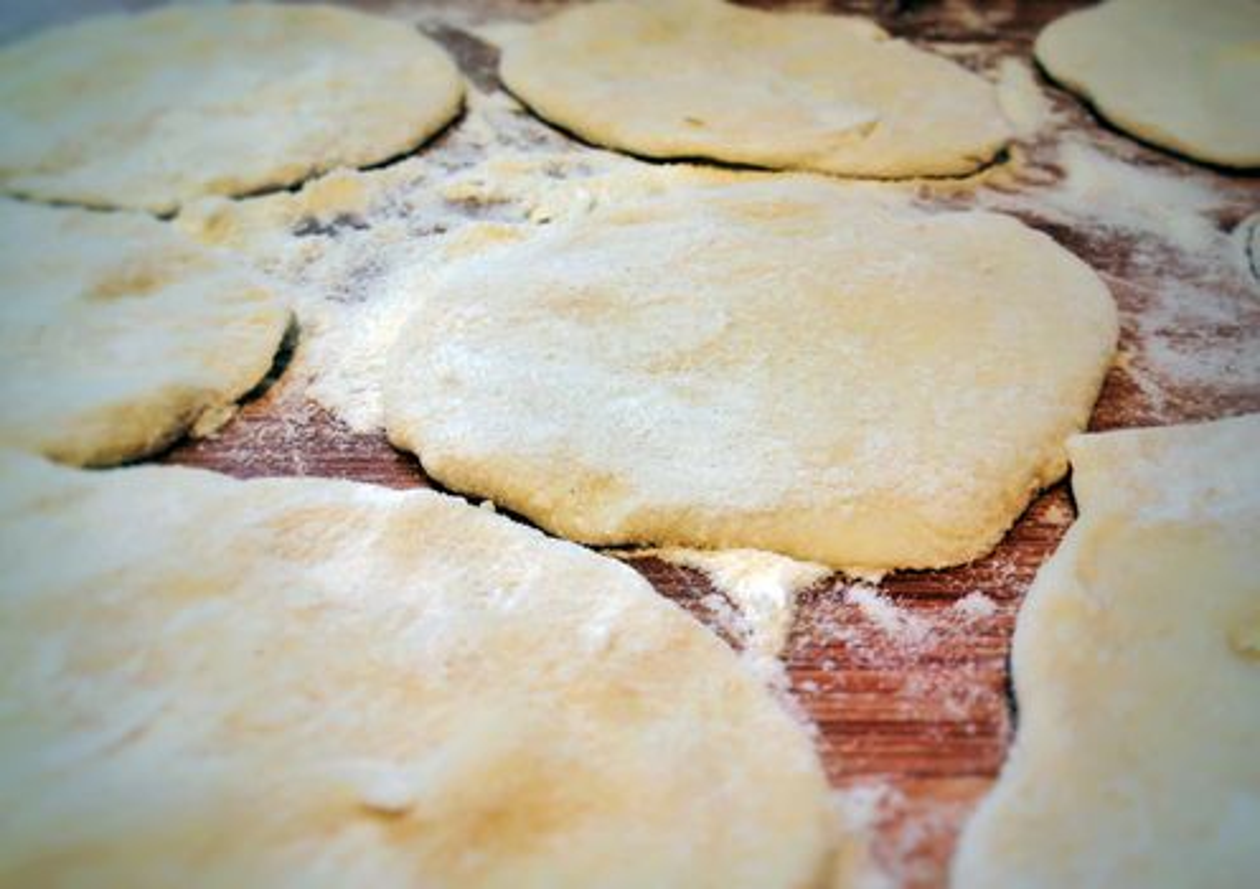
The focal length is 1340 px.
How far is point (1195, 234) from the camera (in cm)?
34.1
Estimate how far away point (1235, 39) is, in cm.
41.6
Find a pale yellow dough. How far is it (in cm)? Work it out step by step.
Position in the image: (760, 374)
Edge pixels: (384, 384), (1106, 369)
Apparent size = sqrt((1106 - 384)^2 + (384 - 369)^2) = 722 px
Real size: about 15.0 cm
Distance = focal length * real size / apparent size = 1340 * 15.0 / 722 = 27.8 cm
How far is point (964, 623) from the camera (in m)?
0.242
